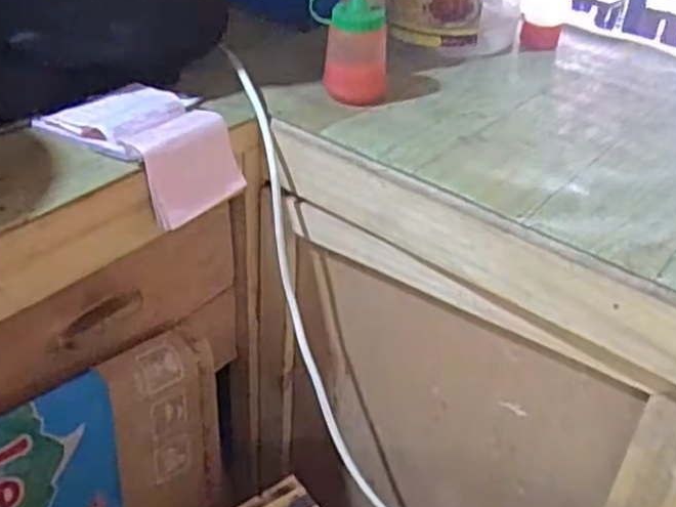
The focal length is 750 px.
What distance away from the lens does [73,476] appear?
75.1cm

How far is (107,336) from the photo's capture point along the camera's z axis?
0.78 meters

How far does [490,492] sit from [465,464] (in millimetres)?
43

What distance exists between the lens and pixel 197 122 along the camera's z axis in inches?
30.27

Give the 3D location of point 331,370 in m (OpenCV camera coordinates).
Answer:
(-0.008, 0.148, 0.960)

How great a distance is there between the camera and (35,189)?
696 millimetres

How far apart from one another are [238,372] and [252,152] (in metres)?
0.34

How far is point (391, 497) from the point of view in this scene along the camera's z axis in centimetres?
98.3

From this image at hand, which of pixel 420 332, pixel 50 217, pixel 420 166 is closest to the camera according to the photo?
pixel 50 217

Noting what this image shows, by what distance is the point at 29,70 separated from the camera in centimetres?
78.1

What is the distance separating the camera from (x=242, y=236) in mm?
913

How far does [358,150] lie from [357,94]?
0.340 ft

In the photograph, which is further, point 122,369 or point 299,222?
point 299,222

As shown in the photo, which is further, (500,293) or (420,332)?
(420,332)

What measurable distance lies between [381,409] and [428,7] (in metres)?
0.51

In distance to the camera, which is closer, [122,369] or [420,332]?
[122,369]

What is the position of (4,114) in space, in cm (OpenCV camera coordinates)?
(-34.9, -14.6, 78.6)

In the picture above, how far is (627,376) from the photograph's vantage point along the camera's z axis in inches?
27.59

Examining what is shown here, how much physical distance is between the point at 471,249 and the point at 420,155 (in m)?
0.12

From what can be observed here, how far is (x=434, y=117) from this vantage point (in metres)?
0.85

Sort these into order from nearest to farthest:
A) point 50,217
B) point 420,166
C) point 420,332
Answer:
1. point 50,217
2. point 420,166
3. point 420,332

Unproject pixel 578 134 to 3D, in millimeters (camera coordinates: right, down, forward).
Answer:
(263, -130, 822)

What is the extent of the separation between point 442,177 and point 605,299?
0.628ft
